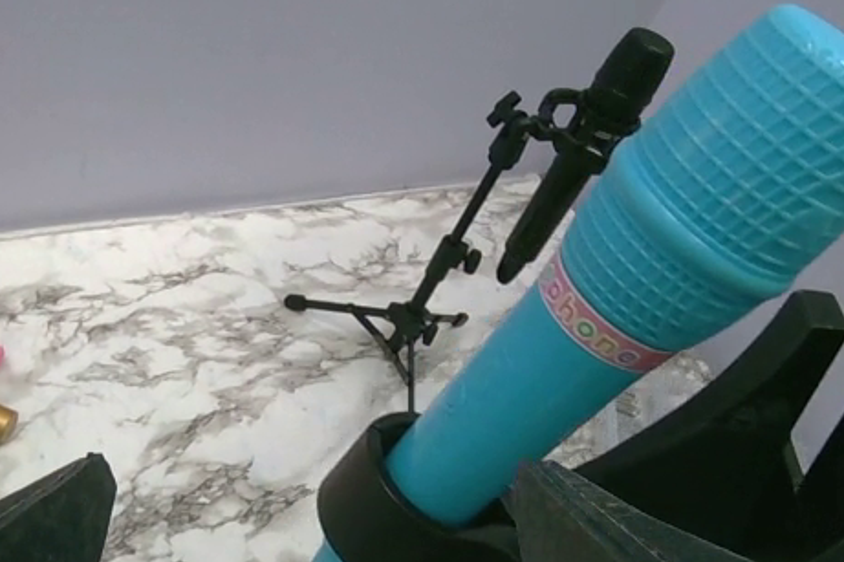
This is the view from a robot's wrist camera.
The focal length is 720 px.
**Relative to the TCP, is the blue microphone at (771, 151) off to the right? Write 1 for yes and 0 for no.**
1

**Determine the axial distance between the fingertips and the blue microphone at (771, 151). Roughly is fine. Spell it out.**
One inch

